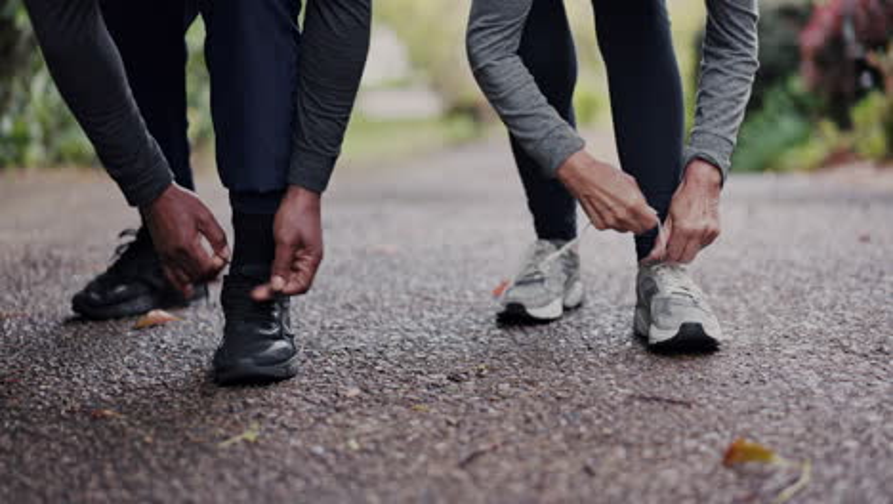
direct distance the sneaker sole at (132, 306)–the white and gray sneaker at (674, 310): 1.03 meters
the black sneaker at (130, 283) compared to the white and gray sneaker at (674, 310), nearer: the white and gray sneaker
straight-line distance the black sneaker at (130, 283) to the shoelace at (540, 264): 0.78 meters
